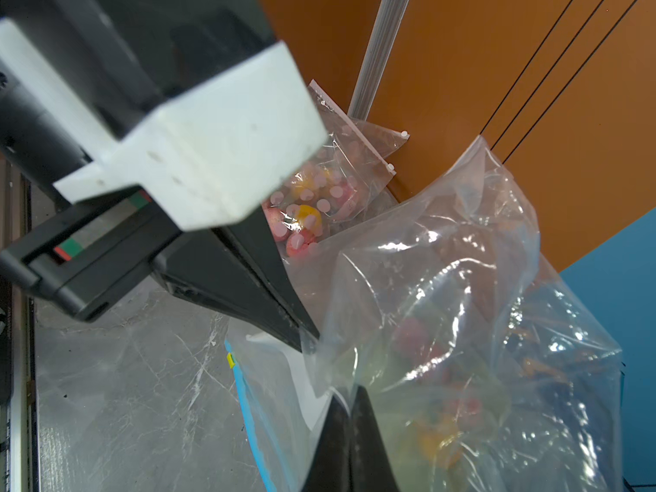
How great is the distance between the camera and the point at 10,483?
1.138 ft

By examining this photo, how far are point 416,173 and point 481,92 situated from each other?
22.9cm

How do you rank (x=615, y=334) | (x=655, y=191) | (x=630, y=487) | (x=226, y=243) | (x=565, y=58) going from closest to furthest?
(x=226, y=243)
(x=655, y=191)
(x=565, y=58)
(x=615, y=334)
(x=630, y=487)

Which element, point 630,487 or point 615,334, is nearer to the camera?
point 615,334

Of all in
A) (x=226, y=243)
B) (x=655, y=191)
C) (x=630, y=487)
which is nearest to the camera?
(x=226, y=243)

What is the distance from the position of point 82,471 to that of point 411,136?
0.778 m

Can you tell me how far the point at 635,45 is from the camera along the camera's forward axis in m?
0.348

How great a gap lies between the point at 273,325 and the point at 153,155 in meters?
0.094

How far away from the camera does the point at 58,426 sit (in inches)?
14.92

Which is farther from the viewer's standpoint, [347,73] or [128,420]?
[347,73]

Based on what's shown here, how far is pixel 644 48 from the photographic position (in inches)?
13.43

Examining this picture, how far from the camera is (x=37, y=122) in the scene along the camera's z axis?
0.365ft

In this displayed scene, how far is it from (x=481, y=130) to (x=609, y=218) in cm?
25.9

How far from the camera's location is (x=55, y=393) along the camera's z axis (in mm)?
396

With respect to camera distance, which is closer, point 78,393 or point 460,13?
point 78,393

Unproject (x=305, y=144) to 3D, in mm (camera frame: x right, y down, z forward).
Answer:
(-4, -20, 62)

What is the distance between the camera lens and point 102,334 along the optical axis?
17.42 inches

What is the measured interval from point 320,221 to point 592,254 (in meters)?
0.465

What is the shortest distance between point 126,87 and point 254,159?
2.0cm

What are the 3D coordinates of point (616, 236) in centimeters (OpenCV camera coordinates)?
(44.6, -1.4, 41.4)

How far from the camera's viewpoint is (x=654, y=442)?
1.423ft

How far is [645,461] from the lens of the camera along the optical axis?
449 mm

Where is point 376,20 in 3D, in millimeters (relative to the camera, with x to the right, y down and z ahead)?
(116, -496, 663)
